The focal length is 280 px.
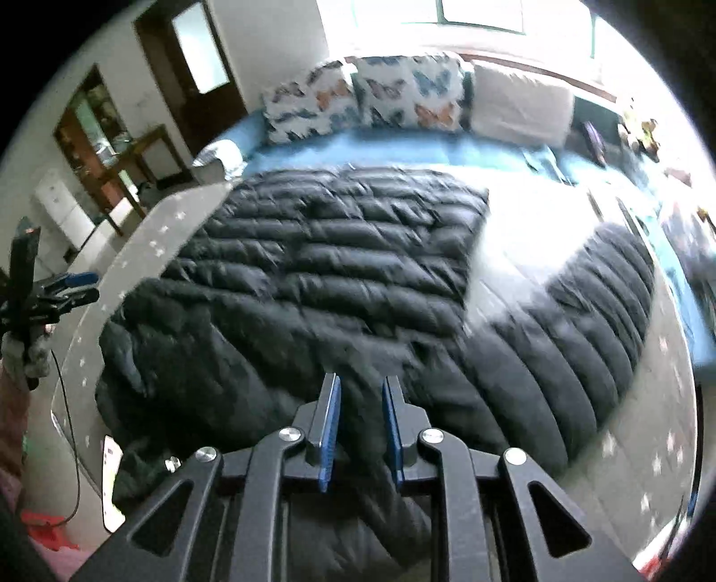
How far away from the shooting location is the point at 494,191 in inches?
13.09

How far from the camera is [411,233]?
0.284 metres

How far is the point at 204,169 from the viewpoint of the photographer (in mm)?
1051

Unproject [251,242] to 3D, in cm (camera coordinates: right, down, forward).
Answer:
(-13.6, -8.1, 32.5)

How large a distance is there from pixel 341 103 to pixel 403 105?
325 millimetres

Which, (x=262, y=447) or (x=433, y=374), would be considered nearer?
(x=262, y=447)

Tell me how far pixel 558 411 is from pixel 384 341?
15.7 cm

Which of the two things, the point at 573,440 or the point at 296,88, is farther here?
the point at 296,88

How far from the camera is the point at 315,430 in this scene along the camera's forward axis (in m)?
0.080

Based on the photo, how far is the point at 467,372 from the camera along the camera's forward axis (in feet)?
0.654

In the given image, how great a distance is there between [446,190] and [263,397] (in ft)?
1.021

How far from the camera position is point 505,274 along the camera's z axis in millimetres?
259

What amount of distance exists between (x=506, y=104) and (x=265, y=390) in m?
1.424

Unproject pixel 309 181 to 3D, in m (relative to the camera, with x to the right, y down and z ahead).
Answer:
(-0.075, -0.188, 0.382)

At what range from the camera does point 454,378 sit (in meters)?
0.198

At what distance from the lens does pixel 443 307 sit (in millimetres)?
228

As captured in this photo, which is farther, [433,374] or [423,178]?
[423,178]

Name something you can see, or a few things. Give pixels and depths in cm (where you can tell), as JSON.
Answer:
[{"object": "dark door", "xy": [193, 75]}, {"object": "jacket", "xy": [323, 254], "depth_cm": 28.8}]
